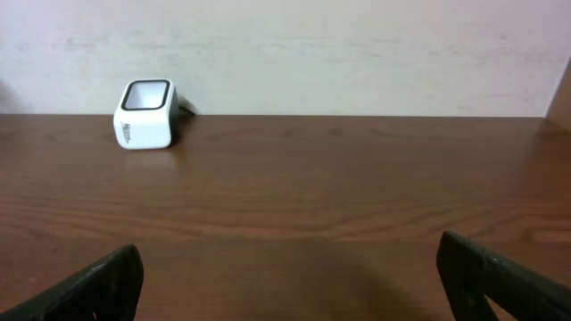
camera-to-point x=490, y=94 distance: 58.4 cm.
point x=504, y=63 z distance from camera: 55.2 cm.
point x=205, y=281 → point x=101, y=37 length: 51.5 cm.
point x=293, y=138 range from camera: 52.3 cm.
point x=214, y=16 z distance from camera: 52.0 cm.
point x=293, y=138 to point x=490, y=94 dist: 41.8 cm.
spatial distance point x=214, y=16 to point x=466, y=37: 46.3 cm.
